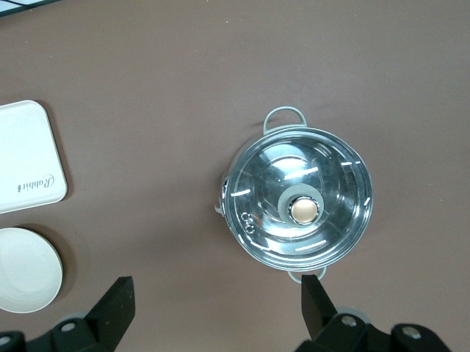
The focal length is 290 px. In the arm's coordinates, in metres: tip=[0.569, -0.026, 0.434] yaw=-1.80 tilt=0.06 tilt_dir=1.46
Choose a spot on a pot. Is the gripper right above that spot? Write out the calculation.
Pot: pixel (296, 202)
Going straight down, the gripper lands at: (241, 187)
Offset right in the image ~ 0.083 m
Offset up in the image ~ -0.008 m
Image right, in the arm's axes = (cos(yaw), sin(yaw)) = (cos(-1.80), sin(-1.80)) = (-0.227, -0.974)
Image up, in the arm's axes = (-sin(yaw), cos(yaw)) = (0.974, -0.227)
Move = offset right * image right + offset up * image up = 0.083 * (-0.227, -0.974) + (-0.008) * (0.974, -0.227) = (-0.027, -0.079) m
New position = tip + move = (0.569, -0.026) + (-0.027, -0.079) = (0.542, -0.105) m
Distance to move = sqrt((-0.027)**2 + (-0.079)**2) = 0.083 m
Lined up (within 0.02 m)? 0.083 >= 0.02, so no
